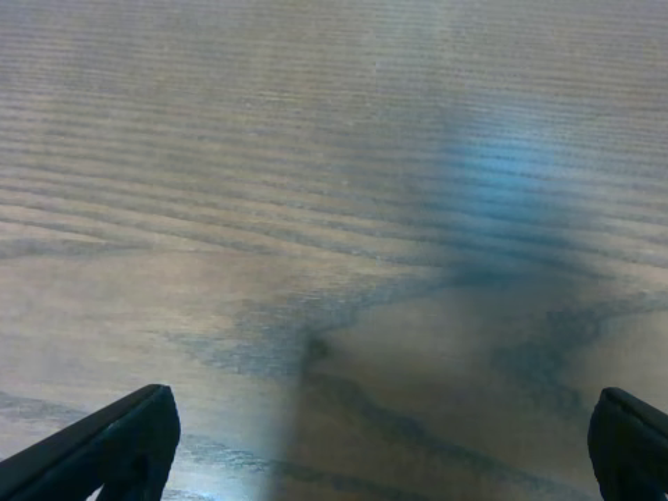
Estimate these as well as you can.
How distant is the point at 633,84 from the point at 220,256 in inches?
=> About 7.9 in
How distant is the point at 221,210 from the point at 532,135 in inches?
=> About 5.5 in
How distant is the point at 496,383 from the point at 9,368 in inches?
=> About 7.2 in
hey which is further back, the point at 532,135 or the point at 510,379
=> The point at 532,135
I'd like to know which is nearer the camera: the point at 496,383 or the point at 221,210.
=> The point at 496,383
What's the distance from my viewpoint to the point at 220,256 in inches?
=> About 7.4 in
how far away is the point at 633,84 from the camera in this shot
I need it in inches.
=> About 7.7 in
